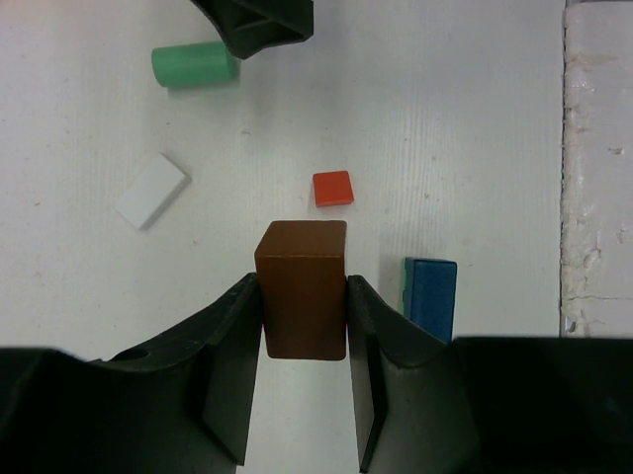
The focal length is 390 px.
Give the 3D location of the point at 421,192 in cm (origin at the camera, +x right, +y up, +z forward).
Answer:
(8.2, 4.0, 32.0)

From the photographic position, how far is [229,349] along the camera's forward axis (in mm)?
96

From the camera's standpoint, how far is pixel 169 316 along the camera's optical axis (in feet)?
1.052

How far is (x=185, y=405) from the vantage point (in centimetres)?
6.6

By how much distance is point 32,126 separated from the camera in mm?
320

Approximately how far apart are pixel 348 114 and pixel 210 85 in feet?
0.388

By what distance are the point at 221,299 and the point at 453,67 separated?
296 millimetres

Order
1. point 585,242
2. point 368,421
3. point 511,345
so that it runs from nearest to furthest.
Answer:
point 511,345 < point 368,421 < point 585,242

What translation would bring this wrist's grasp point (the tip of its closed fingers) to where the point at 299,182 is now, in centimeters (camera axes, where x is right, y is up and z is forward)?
(-1.1, 7.2, 17.3)

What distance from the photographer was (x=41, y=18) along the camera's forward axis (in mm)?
320

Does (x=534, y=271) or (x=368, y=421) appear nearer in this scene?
(x=368, y=421)

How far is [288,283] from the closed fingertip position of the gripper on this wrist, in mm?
21

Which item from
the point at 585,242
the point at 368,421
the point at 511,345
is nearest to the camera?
the point at 511,345

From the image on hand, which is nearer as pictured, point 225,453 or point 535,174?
point 225,453

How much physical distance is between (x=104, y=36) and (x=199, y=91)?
0.305 feet

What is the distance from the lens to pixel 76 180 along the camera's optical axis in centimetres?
32.0

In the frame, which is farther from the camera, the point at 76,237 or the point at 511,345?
the point at 76,237

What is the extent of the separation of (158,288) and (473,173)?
0.279 m

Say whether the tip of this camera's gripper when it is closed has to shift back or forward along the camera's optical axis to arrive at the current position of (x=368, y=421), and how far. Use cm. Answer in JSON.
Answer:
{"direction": "back", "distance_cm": 6.7}

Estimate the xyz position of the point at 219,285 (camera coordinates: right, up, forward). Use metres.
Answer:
(-0.086, -0.038, 0.321)

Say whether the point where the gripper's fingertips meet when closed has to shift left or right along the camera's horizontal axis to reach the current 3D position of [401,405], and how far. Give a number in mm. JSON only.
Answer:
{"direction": "right", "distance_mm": 18}

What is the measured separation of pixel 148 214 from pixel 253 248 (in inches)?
3.52

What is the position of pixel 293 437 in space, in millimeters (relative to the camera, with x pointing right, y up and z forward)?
(-25, -165, 320)

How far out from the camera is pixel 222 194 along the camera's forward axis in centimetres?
32.1

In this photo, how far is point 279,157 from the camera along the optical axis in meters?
0.321

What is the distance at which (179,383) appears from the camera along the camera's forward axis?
63 mm

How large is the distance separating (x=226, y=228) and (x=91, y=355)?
0.156 meters
